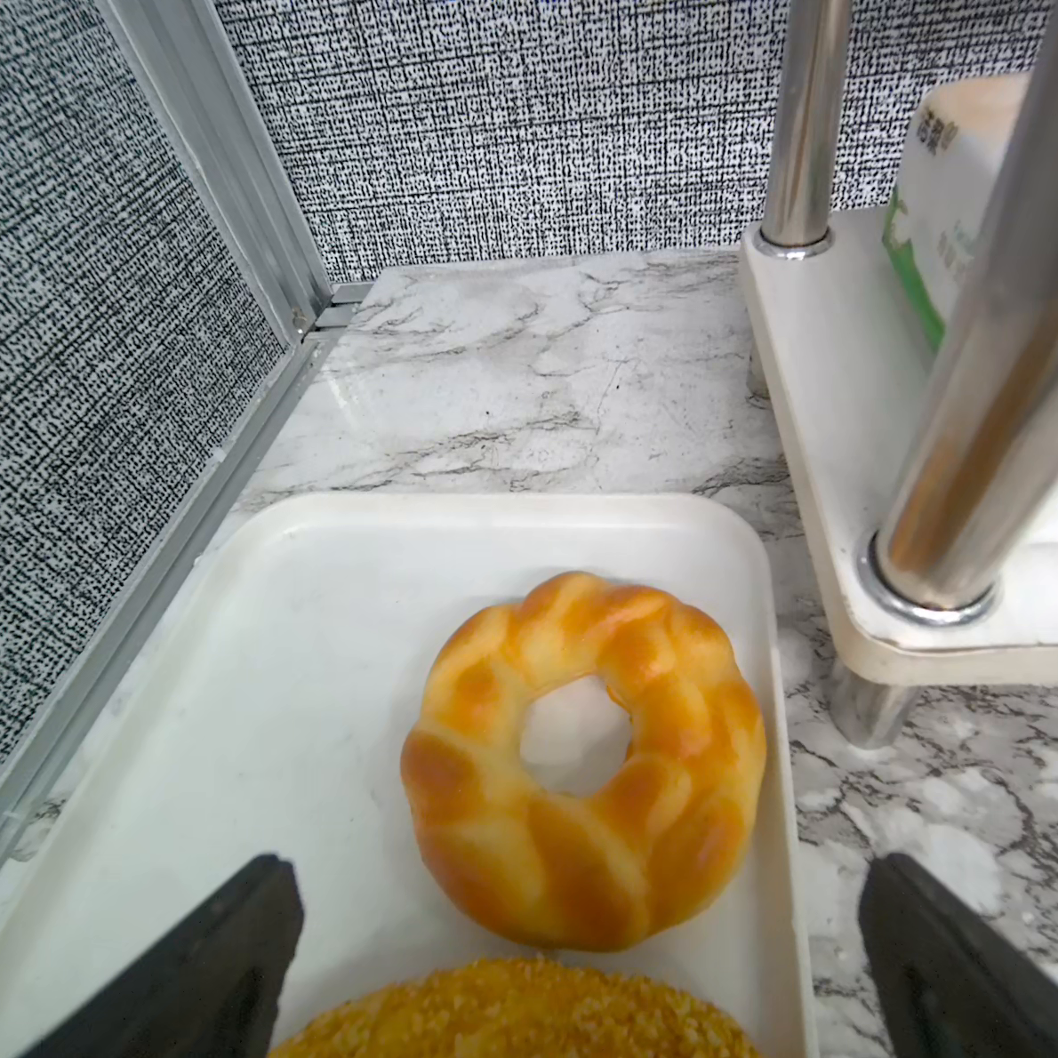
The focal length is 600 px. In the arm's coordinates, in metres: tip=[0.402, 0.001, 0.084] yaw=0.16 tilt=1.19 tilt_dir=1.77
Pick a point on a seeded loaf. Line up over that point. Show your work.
Seeded loaf: pixel (516, 1018)
Spot straight below the gripper: (594, 947)
Offset right in the picture ≈ -0.015 m
Offset up in the picture ≈ -0.013 m
Picture right, in the arm's axes = (cos(yaw), sin(yaw)) = (cos(0.16), sin(0.16)) = (0.987, 0.159)
Picture up, in the arm's axes = (-sin(yaw), cos(yaw)) = (-0.159, 0.987)
Move = offset right × picture right + offset up × picture up = -0.015 × (0.987, 0.159) + (-0.013) × (-0.159, 0.987) = (-0.013, -0.015) m
Goal = tip + move = (0.402, 0.001) + (-0.013, -0.015) = (0.389, -0.014) m
Distance to move = √((-0.013)² + (-0.015)²) = 0.01985 m
Lined up already (within 0.02 m)? 0.01985 < 0.02, so yes
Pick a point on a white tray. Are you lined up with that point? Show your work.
White tray: pixel (341, 645)
Spot straight below the gripper: (594, 947)
Offset right in the picture ≈ -0.092 m
Offset up in the picture ≈ 0.095 m
Picture right, in the arm's axes = (cos(yaw), sin(yaw)) = (cos(0.16), sin(0.16)) = (0.987, 0.159)
Picture up, in the arm's axes = (-sin(yaw), cos(yaw)) = (-0.159, 0.987)
Move = offset right × picture right + offset up × picture up = -0.092 × (0.987, 0.159) + 0.095 × (-0.159, 0.987) = (-0.106, 0.079) m
Goal = tip + move = (0.402, 0.001) + (-0.106, 0.079) = (0.296, 0.080) m
Distance to move = √((-0.106)² + 0.079²) = 0.132 m
Lined up (within 0.02 m)? 0.132 ≥ 0.02, so no
